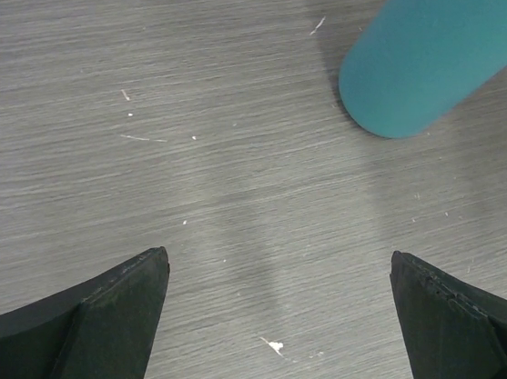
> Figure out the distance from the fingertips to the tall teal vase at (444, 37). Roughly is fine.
About 17 centimeters.
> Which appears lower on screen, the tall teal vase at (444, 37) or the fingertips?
The fingertips.
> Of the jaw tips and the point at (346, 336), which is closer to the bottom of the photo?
The point at (346, 336).
